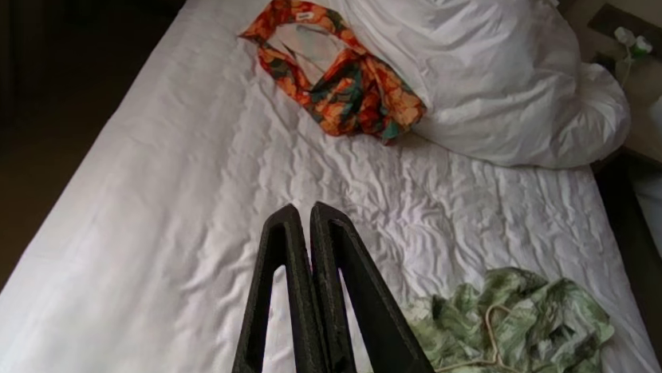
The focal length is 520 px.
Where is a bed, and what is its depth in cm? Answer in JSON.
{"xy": [164, 269], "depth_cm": 78.3}
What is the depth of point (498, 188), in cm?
120.4
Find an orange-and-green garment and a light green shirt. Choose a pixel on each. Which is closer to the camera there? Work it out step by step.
Orange-and-green garment: at (342, 71), depth ~ 110.2 cm
Light green shirt: at (555, 326), depth ~ 92.2 cm
Comparison: 92.2 < 110.2
Closer to the camera: light green shirt
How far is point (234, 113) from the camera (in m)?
1.056
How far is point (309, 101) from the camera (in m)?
1.130
